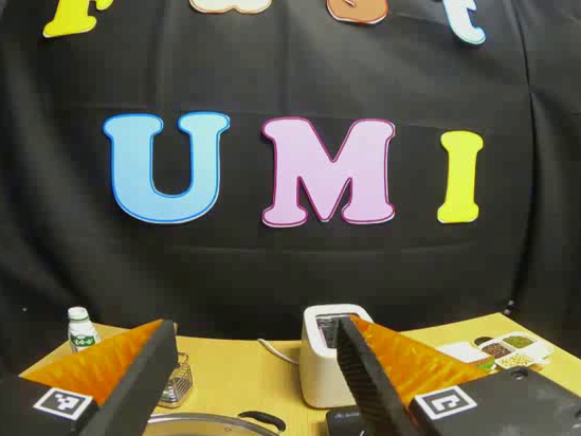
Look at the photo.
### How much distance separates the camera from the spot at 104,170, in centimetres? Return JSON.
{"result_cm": 80.0}

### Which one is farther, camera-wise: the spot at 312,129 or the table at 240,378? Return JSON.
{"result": "spot at 312,129"}

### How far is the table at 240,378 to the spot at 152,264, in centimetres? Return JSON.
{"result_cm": 42.1}

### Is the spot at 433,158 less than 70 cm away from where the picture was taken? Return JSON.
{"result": false}

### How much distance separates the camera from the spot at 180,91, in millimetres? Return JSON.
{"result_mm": 795}

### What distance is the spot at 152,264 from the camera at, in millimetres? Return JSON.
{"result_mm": 870}

